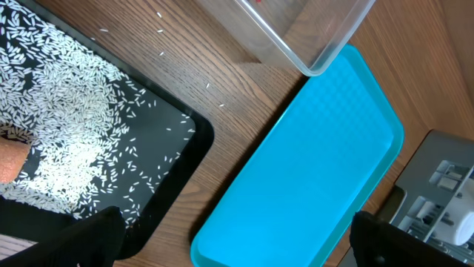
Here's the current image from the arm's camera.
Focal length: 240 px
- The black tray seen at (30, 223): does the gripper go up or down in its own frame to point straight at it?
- Down.
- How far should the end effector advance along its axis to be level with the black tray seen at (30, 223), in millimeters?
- Approximately 100 mm.
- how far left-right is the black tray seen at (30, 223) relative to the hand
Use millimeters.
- 203 mm to the left.
